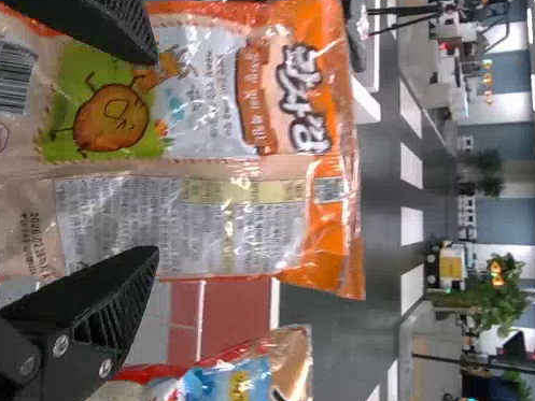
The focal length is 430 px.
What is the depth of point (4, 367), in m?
0.08
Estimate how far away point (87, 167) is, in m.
0.18
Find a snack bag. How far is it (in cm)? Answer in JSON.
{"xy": [212, 155], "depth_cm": 19.3}
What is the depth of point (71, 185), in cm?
18.1
